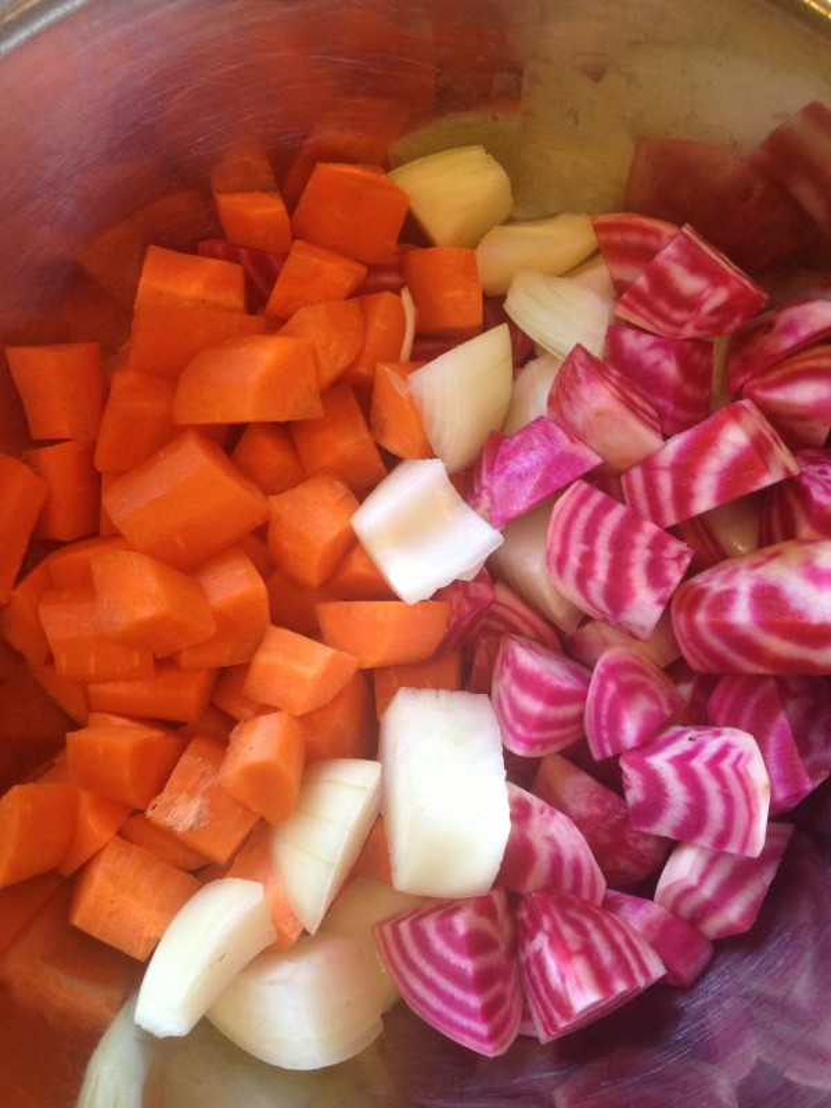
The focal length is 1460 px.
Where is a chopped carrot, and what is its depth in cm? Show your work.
Position in the image: (184, 502)
Edge pixels: (104, 506), (265, 497)
Size in pixels = √((265 - 104)² + (506 - 497)²) = 161 px
Actual size ≈ 2.8 cm
Depth = focal length × actual size / size in pixels = 1460 × 2.8 / 161 = 25.4 cm
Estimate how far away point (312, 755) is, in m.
0.262
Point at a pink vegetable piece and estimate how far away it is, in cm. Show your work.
Position in the image: (459, 968)
Edge pixels: (418, 906), (508, 1046)
Size in pixels = √((508 - 418)² + (1046 - 906)²) = 166 px
Actual size ≈ 2.8 cm
Depth = focal length × actual size / size in pixels = 1460 × 2.8 / 166 = 24.6 cm
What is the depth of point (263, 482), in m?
0.267
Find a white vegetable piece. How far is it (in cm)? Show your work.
Position in the image: (442, 791)
Edge pixels: (436, 691), (450, 896)
Size in pixels = √((450 - 436)² + (896 - 691)²) = 205 px
Actual size ≈ 3.5 cm
Depth = focal length × actual size / size in pixels = 1460 × 3.5 / 205 = 24.9 cm
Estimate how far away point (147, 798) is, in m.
0.258
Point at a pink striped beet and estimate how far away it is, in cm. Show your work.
Position in the image: (709, 466)
Edge pixels: (626, 502), (779, 435)
Size in pixels = √((779 - 626)² + (502 - 435)²) = 167 px
Actual size ≈ 2.9 cm
Depth = focal length × actual size / size in pixels = 1460 × 2.9 / 167 = 25.4 cm
